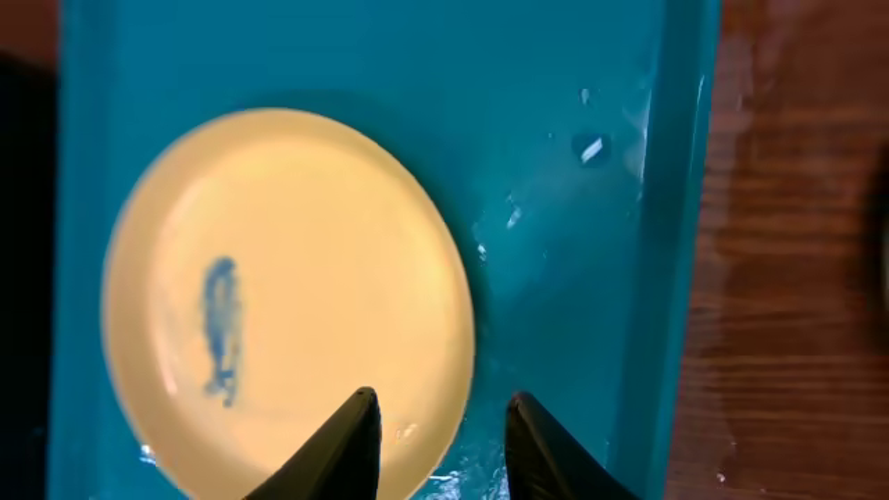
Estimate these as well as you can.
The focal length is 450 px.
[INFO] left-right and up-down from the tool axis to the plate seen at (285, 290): Left 0.073m, then down 0.034m.
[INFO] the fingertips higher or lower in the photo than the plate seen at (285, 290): Lower.
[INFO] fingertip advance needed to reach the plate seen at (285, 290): 0.111m.
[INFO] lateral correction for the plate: Left.
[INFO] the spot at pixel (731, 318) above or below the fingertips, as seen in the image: Above.
